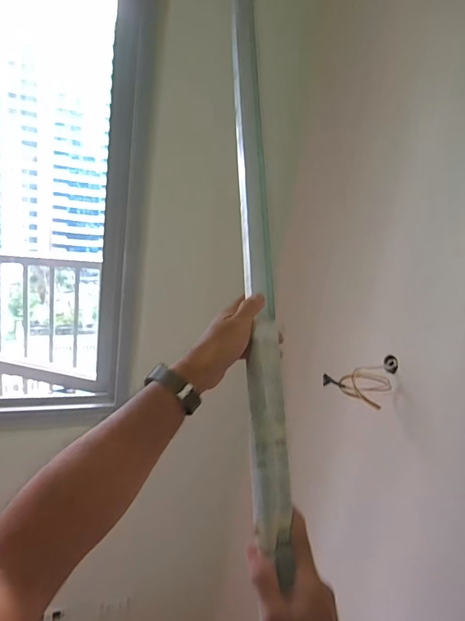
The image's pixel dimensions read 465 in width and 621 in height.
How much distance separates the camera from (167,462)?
154.6cm

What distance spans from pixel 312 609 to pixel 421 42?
833 millimetres

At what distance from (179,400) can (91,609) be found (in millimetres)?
1376

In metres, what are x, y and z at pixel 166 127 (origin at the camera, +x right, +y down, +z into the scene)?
(-0.156, -0.434, 0.908)

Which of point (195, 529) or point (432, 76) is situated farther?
point (195, 529)

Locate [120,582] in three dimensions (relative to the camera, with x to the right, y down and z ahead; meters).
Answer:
(-0.397, 0.958, 1.377)

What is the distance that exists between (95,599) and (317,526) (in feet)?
3.15

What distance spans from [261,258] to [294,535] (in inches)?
12.24

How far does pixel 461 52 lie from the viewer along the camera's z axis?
60.7cm

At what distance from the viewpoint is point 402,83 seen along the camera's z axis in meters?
0.70

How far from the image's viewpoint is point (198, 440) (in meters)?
1.56

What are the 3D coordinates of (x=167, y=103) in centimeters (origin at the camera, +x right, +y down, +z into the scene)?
(-15.2, -47.9, 88.8)

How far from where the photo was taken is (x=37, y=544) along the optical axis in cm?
28.8

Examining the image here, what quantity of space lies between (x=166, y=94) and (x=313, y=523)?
1021 mm

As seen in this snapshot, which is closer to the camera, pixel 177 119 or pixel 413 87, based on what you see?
pixel 413 87

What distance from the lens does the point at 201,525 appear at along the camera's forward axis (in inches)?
58.79

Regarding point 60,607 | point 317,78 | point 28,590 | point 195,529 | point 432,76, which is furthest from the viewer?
point 195,529

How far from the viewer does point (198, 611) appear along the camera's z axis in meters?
1.41

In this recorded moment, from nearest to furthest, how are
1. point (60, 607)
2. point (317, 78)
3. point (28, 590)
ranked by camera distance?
point (28, 590)
point (317, 78)
point (60, 607)

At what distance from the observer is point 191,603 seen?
1414 mm

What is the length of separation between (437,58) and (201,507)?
5.033 ft

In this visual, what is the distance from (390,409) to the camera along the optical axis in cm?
68.4

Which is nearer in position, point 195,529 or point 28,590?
point 28,590
